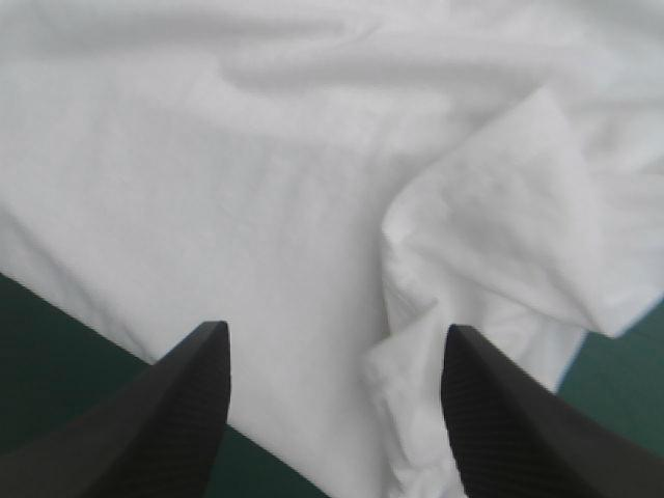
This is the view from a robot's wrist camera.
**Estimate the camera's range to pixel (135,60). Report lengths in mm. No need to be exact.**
242

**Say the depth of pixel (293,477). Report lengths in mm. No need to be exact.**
257

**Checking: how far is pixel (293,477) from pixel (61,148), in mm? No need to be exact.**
200

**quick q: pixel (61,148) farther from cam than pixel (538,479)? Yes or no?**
Yes

